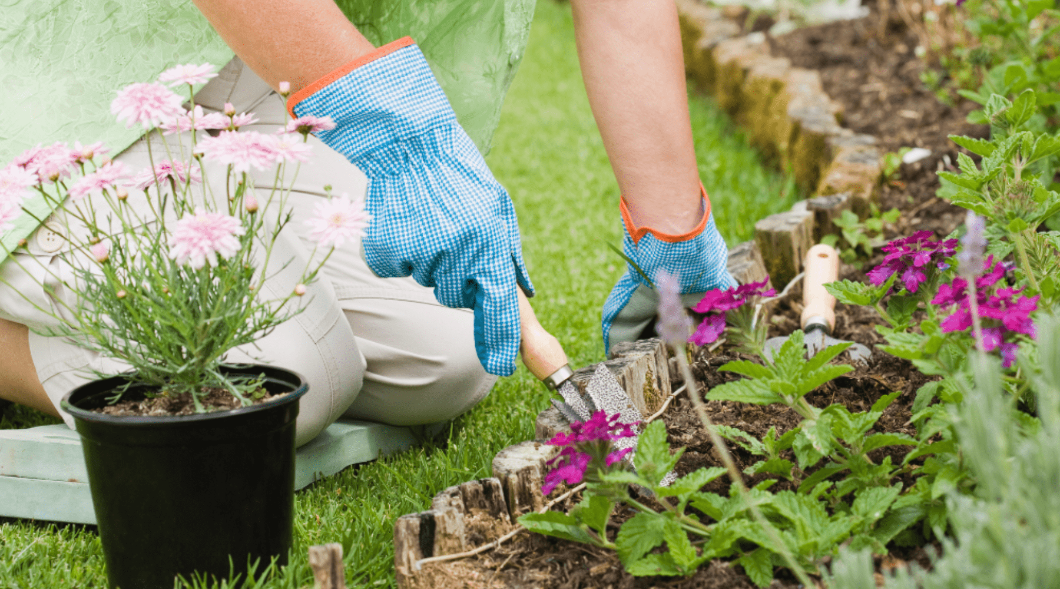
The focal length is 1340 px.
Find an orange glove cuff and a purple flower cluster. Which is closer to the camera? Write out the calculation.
Orange glove cuff: at (344, 71), depth ≈ 90.5 cm
Purple flower cluster: at (990, 310), depth ≈ 75.8 cm
Compare the depths: 75.8 < 90.5
Closer to the camera: purple flower cluster
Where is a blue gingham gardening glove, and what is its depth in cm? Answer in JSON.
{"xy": [427, 189], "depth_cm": 92.6}
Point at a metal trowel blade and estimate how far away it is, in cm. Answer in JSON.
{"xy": [820, 344], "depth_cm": 111.6}
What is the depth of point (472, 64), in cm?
119.6
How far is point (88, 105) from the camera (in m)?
1.033
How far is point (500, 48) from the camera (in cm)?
118.4
